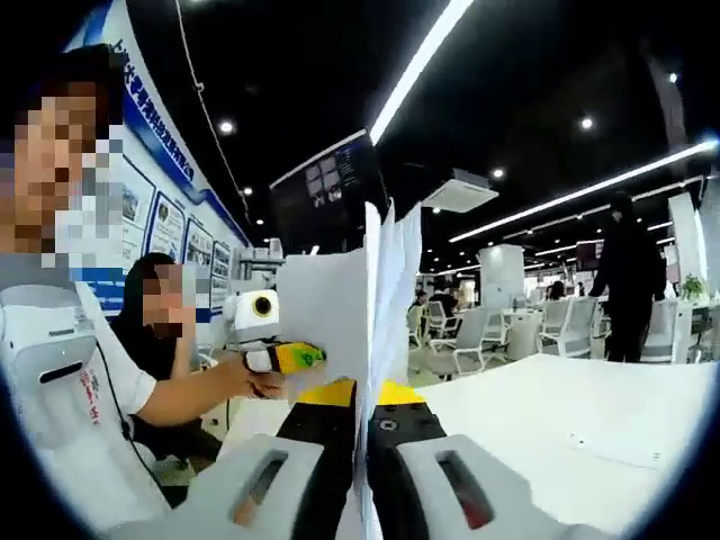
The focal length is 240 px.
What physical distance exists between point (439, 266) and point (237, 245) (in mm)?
4601

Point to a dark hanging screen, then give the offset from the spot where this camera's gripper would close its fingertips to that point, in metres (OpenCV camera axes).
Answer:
[332, 191], offset (-0.115, -0.357, 0.714)

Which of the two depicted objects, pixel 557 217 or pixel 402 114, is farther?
pixel 557 217

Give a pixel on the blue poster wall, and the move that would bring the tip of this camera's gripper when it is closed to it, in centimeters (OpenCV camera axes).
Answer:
(169, 214), offset (-185.2, -62.0, 155.2)

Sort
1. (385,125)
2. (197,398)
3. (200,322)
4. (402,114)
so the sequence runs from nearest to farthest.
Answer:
(197,398) < (385,125) < (402,114) < (200,322)

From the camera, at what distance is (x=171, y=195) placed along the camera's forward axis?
5.481 feet

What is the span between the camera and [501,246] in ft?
18.347

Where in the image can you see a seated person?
(169, 326)

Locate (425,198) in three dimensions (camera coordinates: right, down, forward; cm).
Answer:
(101.1, -115.1, 344.7)

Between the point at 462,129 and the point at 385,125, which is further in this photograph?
the point at 462,129

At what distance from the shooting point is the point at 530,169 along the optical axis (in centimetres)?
270.4

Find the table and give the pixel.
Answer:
[563, 416]

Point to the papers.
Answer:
[377, 304]

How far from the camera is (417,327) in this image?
2975 millimetres

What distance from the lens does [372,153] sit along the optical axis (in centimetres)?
71.4

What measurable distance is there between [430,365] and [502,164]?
295.0cm

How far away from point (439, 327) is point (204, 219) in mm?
4275

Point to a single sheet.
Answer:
(613, 450)

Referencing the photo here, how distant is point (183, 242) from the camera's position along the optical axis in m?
2.072

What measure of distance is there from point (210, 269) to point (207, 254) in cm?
24.8

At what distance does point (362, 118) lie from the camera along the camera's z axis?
7.278 ft

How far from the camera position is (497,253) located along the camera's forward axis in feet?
18.487

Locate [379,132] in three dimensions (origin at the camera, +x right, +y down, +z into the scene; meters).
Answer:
(0.184, -1.347, 1.977)
